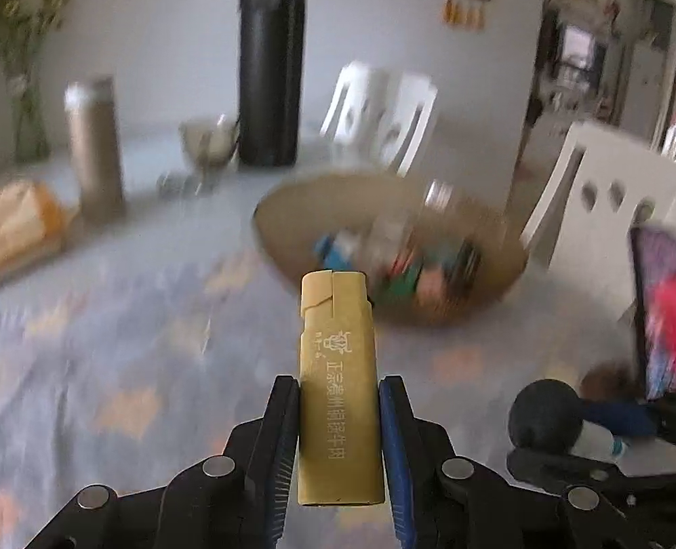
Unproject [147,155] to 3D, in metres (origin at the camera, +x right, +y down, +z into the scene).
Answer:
(-0.392, -0.246, 0.773)

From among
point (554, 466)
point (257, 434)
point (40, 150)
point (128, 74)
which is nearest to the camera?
point (257, 434)

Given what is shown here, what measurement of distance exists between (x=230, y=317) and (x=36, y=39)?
0.885 meters

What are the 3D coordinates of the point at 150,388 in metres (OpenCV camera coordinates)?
(-0.145, 0.087, 0.291)

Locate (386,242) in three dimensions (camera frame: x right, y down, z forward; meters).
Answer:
(0.056, -0.037, 0.476)

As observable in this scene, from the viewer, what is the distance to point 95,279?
0.401m

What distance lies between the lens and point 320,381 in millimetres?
112

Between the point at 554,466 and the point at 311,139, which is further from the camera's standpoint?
the point at 311,139

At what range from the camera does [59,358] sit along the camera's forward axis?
0.978ft

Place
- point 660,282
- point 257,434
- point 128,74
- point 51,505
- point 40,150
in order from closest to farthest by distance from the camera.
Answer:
point 257,434 → point 51,505 → point 660,282 → point 40,150 → point 128,74

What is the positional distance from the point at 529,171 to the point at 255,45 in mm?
3755

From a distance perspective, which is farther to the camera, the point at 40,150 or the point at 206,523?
the point at 40,150

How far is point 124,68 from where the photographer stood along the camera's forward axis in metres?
0.845

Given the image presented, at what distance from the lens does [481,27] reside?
129.1 centimetres

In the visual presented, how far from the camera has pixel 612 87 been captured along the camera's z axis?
389.1 cm

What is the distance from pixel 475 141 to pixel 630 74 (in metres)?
4.252

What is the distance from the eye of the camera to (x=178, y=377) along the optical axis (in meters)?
0.303

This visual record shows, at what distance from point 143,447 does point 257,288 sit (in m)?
0.203

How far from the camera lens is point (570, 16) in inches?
124.17

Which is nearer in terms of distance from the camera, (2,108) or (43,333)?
(43,333)

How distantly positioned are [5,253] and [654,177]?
3.267 feet

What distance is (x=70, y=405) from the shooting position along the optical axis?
26.1 cm

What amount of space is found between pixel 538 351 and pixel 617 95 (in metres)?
5.429
